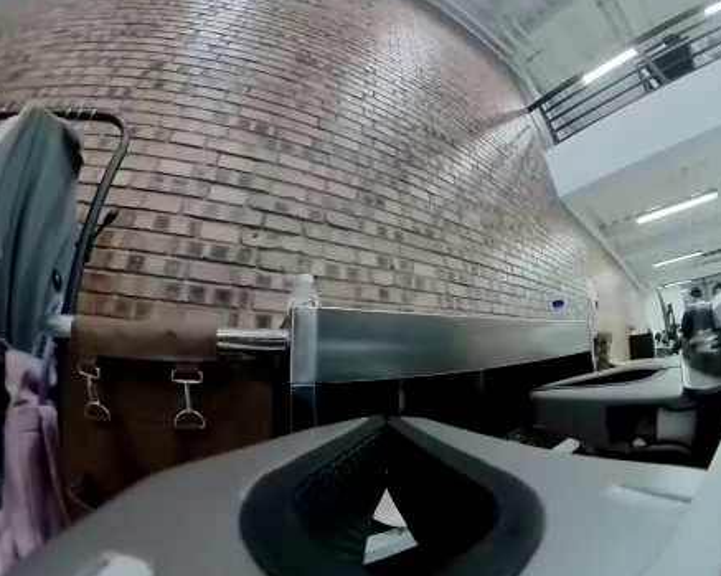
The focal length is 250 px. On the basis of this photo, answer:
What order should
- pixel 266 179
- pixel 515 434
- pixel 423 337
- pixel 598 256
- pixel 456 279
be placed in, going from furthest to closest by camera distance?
pixel 598 256
pixel 456 279
pixel 266 179
pixel 515 434
pixel 423 337

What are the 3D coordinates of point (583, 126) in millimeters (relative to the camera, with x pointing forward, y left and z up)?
(2157, -2799, 2156)

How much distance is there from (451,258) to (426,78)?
4.521 ft

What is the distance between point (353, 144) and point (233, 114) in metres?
0.47

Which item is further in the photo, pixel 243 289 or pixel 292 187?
pixel 292 187

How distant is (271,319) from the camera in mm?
678

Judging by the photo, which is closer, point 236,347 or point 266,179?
point 236,347

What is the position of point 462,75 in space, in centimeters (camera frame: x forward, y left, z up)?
(175.1, -87.1, 195.3)

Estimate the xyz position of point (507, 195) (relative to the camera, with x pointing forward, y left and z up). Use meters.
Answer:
(1.489, -0.996, 0.651)

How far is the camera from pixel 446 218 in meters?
1.11

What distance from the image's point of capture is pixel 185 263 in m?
0.61

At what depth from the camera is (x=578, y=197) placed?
6.938ft

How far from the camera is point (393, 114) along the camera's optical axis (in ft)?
3.68

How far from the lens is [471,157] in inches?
53.92

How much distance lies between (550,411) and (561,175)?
3198 mm

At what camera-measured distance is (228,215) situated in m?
0.68

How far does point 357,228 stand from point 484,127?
159.4 cm

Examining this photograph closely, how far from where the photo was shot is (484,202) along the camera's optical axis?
131.0cm

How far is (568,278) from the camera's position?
1.75 m

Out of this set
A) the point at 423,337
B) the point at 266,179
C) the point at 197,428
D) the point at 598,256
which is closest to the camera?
the point at 197,428

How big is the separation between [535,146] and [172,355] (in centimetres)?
334.9

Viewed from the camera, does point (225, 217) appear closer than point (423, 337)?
No

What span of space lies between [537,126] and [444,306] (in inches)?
132.91
